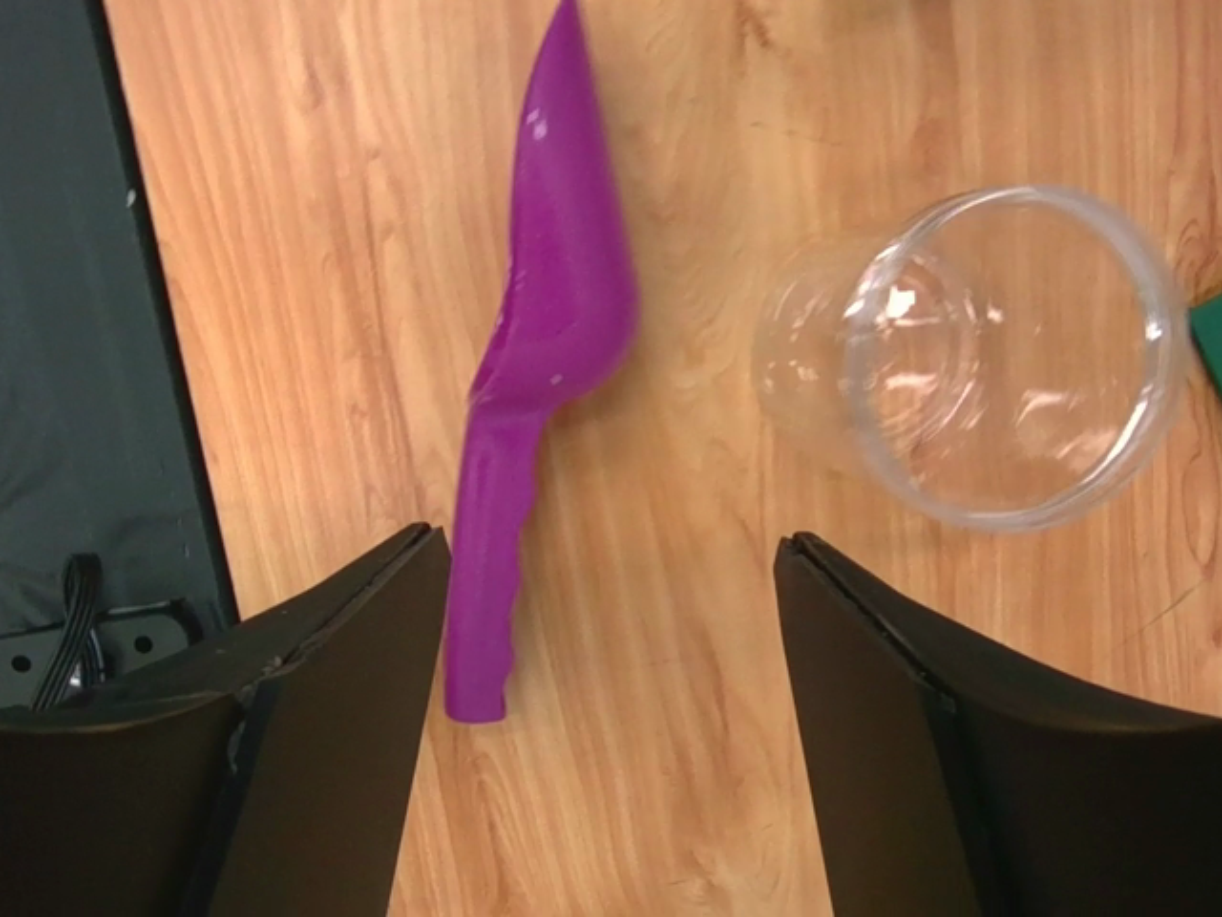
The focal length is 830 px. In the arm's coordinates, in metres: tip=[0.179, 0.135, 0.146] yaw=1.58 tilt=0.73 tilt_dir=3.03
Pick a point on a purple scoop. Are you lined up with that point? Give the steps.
Purple scoop: pixel (556, 348)
Where the gripper would land if lowered vertically: (568, 439)
Error right in the picture ≈ -0.006 m
Error up in the picture ≈ 0.033 m
Picture right, in the arm's axes = (cos(yaw), sin(yaw)) = (cos(1.58), sin(1.58)) = (-0.009, 1.000)
Picture up, in the arm's axes = (-sin(yaw), cos(yaw)) = (-1.000, -0.009)
Move = error right × picture right + error up × picture up = -0.006 × (-0.009, 1.000) + 0.033 × (-1.000, -0.009) = (-0.033, -0.006) m
New position = tip + move = (0.179, 0.135) + (-0.033, -0.006) = (0.146, 0.129) m
Length of the move = √((-0.033)² + (-0.006)²) = 0.034 m
Lined up (within 0.02 m)? 0.034 ≥ 0.02, so no
